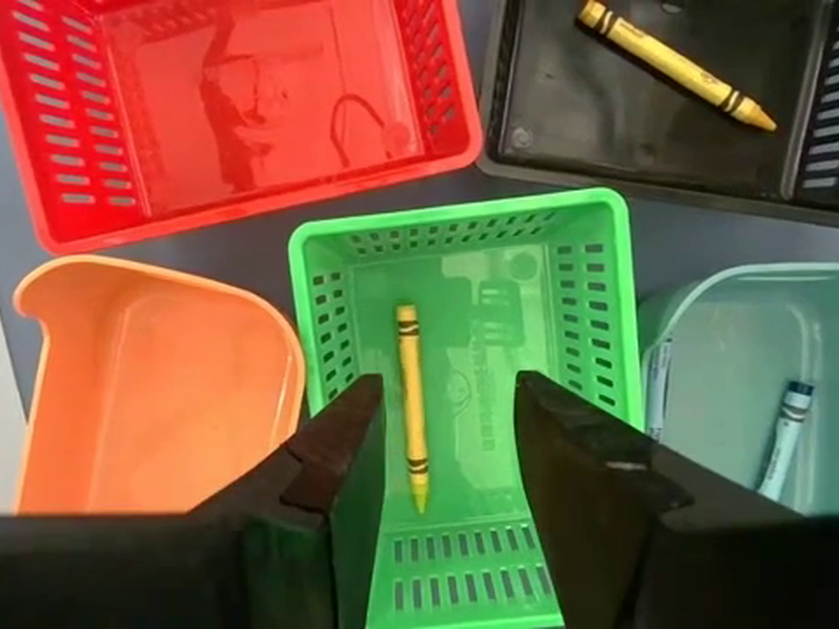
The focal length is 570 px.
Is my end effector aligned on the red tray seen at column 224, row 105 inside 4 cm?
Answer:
No.
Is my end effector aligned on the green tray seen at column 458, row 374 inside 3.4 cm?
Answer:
No.
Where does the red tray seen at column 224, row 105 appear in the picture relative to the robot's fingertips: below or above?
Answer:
Above.
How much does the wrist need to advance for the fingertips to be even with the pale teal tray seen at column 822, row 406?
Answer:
11.7 cm.
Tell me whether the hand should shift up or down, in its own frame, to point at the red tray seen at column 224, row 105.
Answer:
Up.
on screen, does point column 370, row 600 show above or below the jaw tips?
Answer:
Below.
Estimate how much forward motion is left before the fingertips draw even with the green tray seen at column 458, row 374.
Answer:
12.7 cm.
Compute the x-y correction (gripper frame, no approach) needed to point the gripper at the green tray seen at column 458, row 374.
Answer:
Right 1.8 cm, then down 5.7 cm.
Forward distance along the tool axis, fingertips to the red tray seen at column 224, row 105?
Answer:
15.6 cm.
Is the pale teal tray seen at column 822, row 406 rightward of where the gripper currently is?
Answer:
Yes.
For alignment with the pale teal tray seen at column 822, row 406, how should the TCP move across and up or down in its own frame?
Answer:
Right 17.3 cm, then down 6.7 cm.
